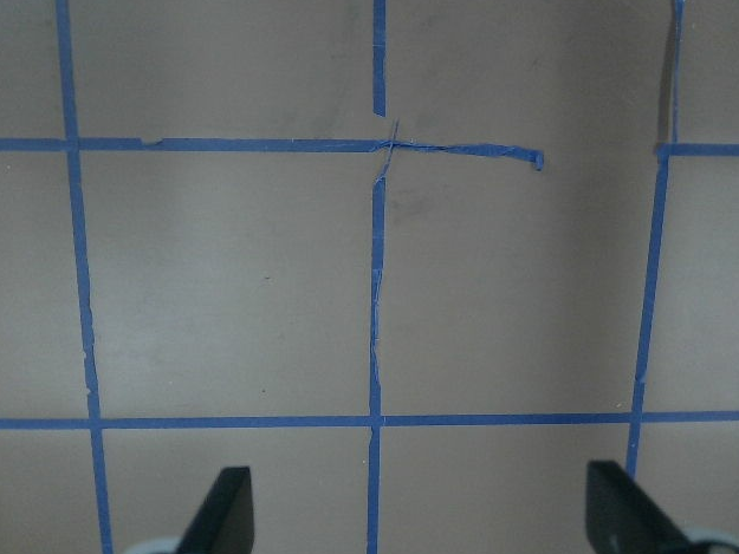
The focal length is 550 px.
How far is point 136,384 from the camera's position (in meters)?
0.479

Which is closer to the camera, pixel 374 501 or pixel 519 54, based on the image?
pixel 519 54

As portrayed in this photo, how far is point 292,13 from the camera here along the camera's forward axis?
42.8cm

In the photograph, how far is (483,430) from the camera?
0.498m

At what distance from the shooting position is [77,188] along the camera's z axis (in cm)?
44.7

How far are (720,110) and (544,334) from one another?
0.776 ft

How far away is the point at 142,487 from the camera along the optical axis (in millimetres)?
497

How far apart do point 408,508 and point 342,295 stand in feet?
0.696

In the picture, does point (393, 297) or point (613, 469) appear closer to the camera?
point (613, 469)

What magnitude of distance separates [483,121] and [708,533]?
451 mm

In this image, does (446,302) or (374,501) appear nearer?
(446,302)

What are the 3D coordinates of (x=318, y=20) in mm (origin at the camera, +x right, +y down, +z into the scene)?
(-40, -201, 430)

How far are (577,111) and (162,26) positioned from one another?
13.28 inches

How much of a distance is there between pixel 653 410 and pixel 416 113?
0.343 m

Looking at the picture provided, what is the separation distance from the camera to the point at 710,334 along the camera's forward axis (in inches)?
19.25

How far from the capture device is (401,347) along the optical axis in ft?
1.580

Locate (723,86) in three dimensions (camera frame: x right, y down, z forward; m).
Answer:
(0.292, -0.157, 0.449)

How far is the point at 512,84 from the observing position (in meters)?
0.444

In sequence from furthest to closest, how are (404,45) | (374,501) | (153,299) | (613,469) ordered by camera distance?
(374,501) > (153,299) > (404,45) > (613,469)

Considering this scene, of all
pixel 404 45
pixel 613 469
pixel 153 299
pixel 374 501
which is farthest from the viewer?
pixel 374 501

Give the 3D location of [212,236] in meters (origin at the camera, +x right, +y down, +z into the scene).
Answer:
(-0.131, -0.033, 0.458)

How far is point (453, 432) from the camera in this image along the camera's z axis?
49.8cm

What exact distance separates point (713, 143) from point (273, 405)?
43.8 centimetres
